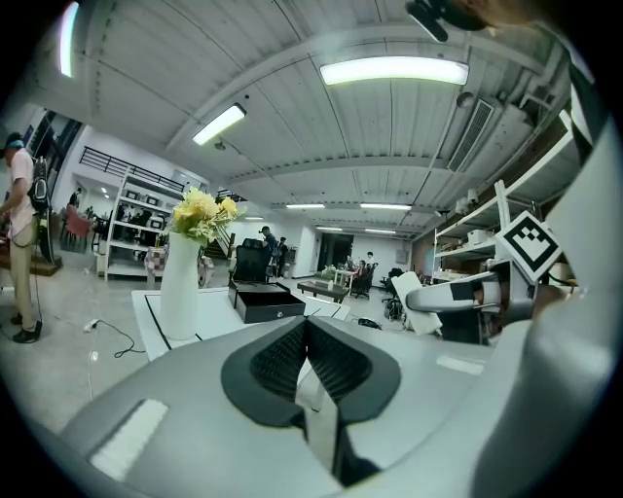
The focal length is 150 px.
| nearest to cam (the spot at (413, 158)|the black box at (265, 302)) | black box at (265, 302) |
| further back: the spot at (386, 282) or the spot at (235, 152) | spot at (386, 282) |
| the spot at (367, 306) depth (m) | 3.47 |
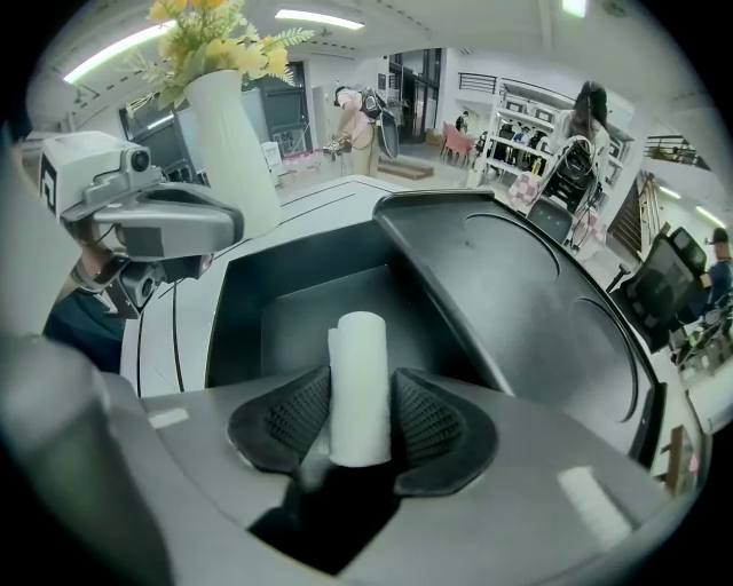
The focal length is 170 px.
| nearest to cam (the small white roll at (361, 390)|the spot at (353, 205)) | small white roll at (361, 390) |
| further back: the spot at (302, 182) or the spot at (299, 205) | spot at (302, 182) |
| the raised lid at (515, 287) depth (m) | 0.08 |
